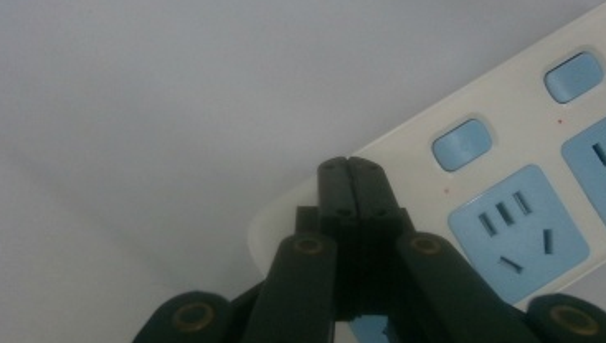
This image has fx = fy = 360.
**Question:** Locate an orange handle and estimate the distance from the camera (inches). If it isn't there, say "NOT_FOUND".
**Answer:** NOT_FOUND

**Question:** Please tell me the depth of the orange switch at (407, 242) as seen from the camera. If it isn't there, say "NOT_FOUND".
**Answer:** NOT_FOUND

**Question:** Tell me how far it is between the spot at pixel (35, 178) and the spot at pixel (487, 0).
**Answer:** 7.7 inches

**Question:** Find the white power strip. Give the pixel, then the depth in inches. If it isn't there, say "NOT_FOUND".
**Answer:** (544, 170), 4.3 inches

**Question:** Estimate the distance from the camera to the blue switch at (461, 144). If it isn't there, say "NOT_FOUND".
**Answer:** 4.4 inches

